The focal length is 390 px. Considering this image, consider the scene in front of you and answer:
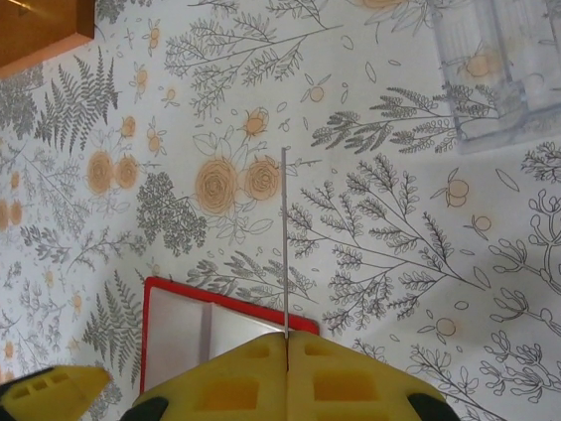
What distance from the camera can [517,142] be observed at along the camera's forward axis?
17.7cm

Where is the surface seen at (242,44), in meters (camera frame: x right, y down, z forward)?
(-0.026, -0.116, 0.267)

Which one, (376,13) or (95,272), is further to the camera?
(95,272)

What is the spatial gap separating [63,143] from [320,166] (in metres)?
0.30

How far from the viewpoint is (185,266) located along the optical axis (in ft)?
0.98

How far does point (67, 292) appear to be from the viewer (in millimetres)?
392

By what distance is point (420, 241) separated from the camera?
20.2 centimetres

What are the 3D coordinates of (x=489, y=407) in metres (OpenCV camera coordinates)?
(0.099, 0.094, 0.184)

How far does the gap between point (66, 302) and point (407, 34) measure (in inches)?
15.40

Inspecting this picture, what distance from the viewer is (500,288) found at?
18.1 cm

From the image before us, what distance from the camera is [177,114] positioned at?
0.994 ft

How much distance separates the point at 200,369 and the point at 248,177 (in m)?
0.20

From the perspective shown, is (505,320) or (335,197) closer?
(505,320)

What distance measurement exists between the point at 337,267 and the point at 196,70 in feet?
0.59

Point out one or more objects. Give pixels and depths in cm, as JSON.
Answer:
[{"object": "table", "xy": [408, 214], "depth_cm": 20.5}]

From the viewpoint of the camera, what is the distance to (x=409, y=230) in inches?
8.05

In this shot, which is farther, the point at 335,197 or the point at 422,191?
the point at 335,197

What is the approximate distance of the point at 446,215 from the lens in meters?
0.19
